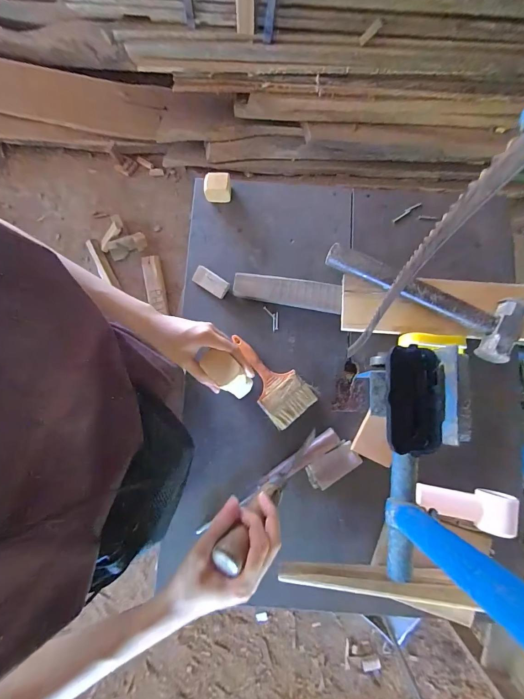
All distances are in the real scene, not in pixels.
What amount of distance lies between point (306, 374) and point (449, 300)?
0.28 meters

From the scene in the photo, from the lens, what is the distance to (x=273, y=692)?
3.842ft

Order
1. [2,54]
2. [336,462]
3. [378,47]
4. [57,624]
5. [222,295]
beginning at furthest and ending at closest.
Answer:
[2,54] → [378,47] → [222,295] → [336,462] → [57,624]

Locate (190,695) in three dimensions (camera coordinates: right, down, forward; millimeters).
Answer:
(-275, 1335, 1177)

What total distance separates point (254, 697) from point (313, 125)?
223.9 cm

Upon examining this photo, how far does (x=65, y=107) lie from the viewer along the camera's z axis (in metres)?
1.46

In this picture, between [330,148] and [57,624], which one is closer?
[57,624]

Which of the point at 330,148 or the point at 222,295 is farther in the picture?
the point at 330,148

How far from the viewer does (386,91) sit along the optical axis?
1173 millimetres

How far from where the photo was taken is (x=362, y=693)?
117.2 centimetres

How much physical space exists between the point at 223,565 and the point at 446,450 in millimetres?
524

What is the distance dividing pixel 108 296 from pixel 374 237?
0.52 meters

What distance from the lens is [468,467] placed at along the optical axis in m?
0.59

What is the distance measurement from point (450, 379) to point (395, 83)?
132.0cm

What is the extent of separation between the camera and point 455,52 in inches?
42.75

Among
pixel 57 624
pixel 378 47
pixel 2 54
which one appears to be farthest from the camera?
pixel 2 54

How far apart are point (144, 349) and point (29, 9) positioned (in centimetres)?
189.0

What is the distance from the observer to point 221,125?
54.22 inches

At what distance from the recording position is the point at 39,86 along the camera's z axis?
4.820 ft

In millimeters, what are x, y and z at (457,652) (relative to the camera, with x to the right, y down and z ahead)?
(768, 1195, 1183)

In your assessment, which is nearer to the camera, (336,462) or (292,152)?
(336,462)

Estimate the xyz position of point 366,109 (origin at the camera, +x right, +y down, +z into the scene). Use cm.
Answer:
(38.8, -87.8, 120.4)

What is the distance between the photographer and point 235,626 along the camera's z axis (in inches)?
48.10
